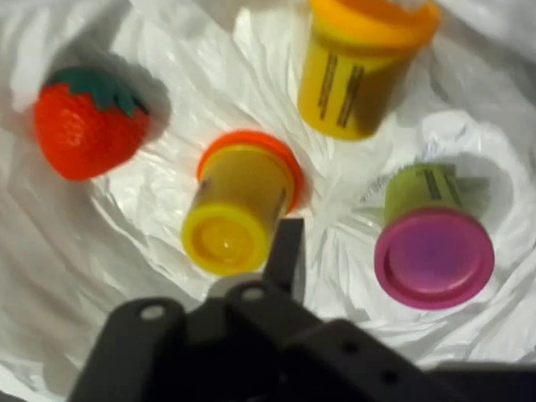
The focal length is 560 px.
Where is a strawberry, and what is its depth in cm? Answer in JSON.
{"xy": [89, 132], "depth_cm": 23.0}
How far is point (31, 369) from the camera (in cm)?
23.4
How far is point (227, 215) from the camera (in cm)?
22.9
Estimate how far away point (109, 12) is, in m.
0.24
